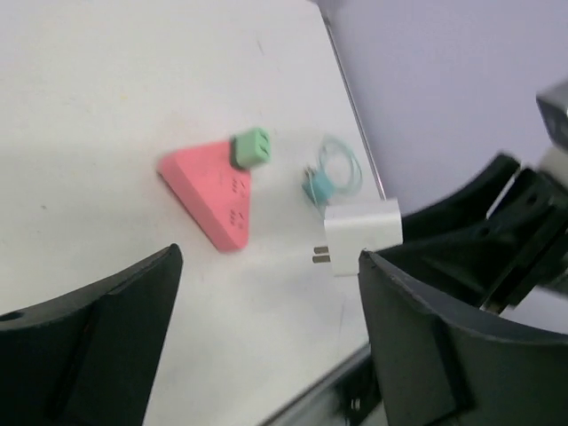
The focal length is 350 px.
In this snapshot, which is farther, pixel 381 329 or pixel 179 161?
pixel 179 161

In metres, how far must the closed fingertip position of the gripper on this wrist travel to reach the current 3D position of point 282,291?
0.341

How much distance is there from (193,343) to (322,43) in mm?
659

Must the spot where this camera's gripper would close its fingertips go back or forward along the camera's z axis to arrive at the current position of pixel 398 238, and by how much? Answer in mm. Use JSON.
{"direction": "forward", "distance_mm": 98}

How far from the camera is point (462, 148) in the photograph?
2.265 feet

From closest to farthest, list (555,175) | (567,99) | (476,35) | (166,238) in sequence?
1. (567,99)
2. (555,175)
3. (166,238)
4. (476,35)

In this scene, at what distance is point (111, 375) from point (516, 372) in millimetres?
90

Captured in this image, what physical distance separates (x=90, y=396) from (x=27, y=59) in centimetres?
37.5

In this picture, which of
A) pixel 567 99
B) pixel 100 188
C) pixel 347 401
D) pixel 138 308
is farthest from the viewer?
pixel 347 401

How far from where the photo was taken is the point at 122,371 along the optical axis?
0.316 feet

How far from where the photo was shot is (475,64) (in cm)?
65.5

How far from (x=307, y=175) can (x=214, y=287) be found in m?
0.263

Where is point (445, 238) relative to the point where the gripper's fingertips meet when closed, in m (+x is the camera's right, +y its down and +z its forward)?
(0.117, -0.002, 0.085)

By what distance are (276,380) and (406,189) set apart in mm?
524

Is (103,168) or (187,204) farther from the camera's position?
(187,204)

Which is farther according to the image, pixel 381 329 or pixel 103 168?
pixel 103 168

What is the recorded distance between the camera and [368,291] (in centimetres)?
13.1

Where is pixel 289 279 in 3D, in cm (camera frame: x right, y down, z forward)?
(1.0, 9.1, 49.4)

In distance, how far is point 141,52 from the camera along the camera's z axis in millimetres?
422

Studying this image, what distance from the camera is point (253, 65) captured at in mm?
565

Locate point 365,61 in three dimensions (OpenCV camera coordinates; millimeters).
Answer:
(193, -359, 806)

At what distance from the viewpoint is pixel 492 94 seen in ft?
2.111

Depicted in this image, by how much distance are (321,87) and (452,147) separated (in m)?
0.293

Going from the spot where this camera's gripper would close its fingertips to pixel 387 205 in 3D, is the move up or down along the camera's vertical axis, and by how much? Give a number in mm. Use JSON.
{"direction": "up", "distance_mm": 25}

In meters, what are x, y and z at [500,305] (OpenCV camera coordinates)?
(0.150, 0.062, 0.237)

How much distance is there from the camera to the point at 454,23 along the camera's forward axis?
0.669 metres

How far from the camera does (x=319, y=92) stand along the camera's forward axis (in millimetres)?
685
